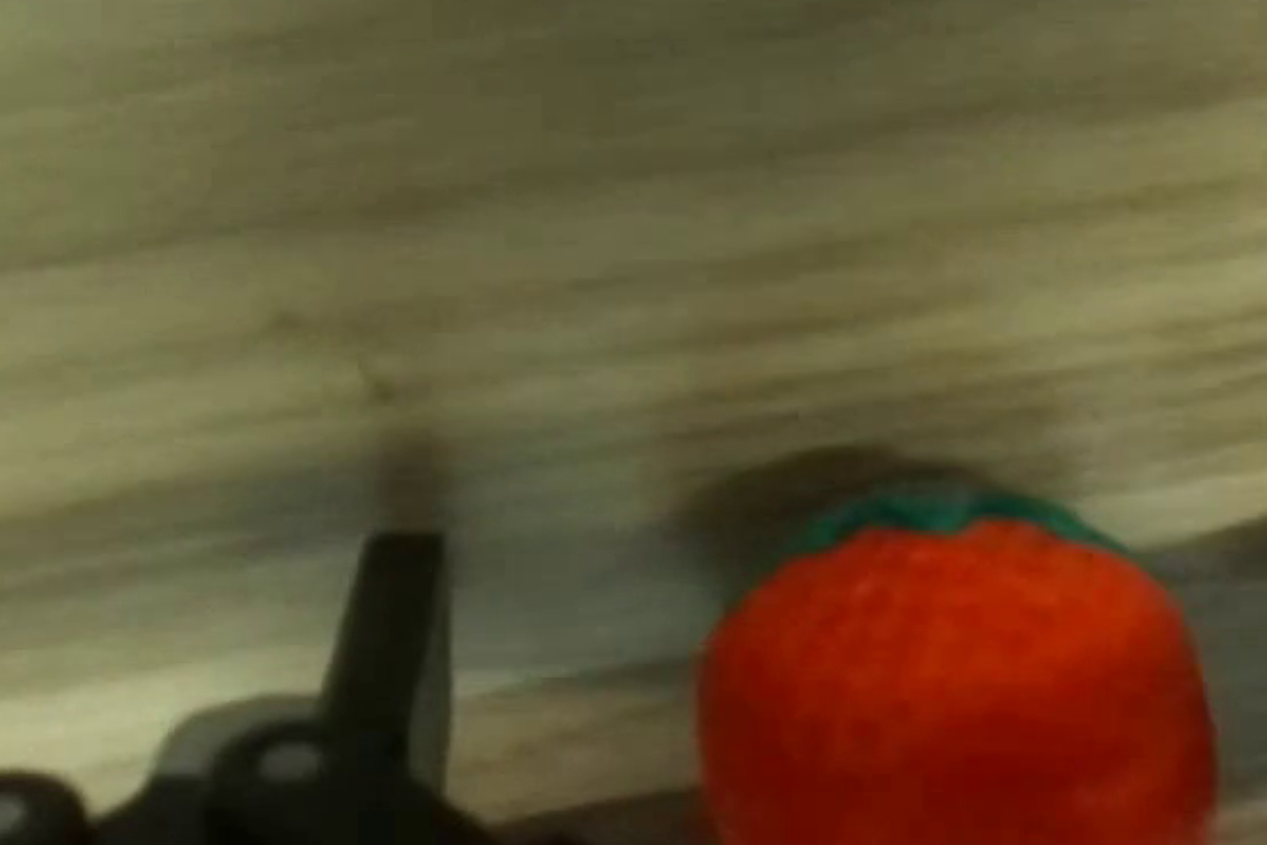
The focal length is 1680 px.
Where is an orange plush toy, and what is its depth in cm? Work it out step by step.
Pixel: (960, 768)
Opposite edges: (695, 721), (1207, 705)
Size in pixels = √((1207 − 695)² + (721 − 705)²) = 512 px
Real size ≈ 4.4 cm
Depth = focal length × real size ÷ size in pixels = 1680 × 4.4 ÷ 512 = 14.4 cm
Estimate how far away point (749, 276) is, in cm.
15.2
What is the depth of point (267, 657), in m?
0.171
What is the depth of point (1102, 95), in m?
0.145
